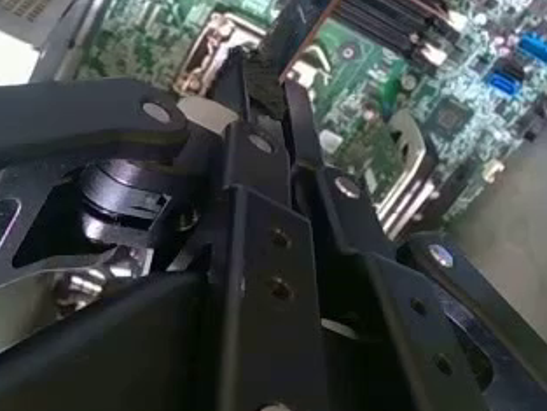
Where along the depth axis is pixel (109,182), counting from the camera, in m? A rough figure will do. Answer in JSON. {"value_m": 0.11}
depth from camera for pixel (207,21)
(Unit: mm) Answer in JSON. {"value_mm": 352}
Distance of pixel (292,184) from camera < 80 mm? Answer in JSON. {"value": false}
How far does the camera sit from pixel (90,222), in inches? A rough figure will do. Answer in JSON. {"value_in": 4}
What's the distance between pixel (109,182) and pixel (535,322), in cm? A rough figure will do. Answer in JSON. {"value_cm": 29}
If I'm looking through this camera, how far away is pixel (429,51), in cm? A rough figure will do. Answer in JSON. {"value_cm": 35}
